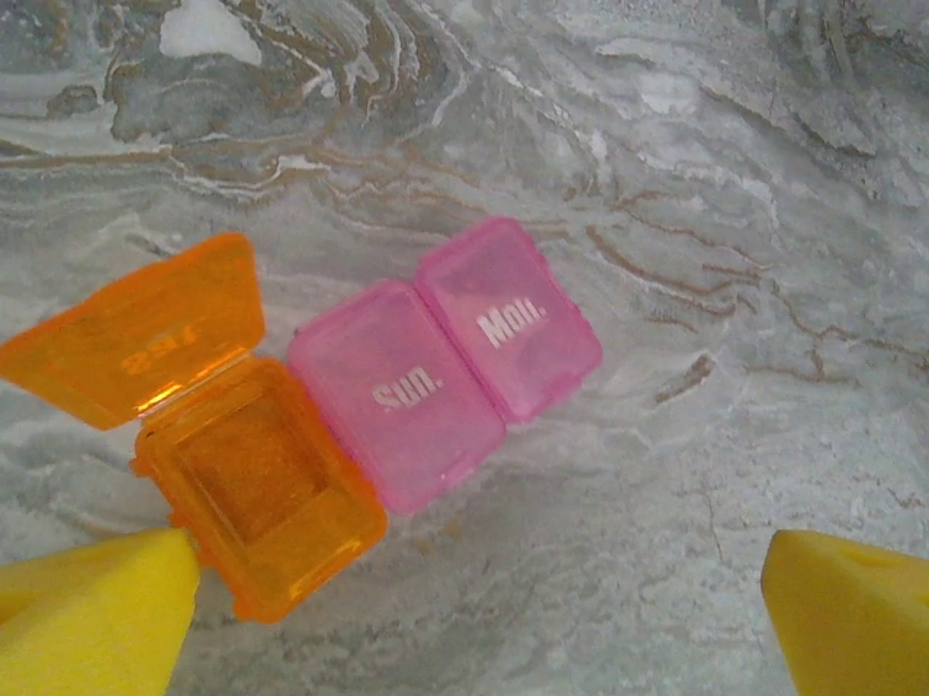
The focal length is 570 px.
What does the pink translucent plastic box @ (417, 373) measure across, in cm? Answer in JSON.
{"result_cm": 3.8}
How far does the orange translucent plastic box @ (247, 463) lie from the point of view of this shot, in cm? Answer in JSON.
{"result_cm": 10.1}
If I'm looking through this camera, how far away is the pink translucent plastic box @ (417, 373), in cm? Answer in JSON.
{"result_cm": 10.9}
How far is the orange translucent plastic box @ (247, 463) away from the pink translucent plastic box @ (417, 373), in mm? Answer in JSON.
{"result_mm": 34}
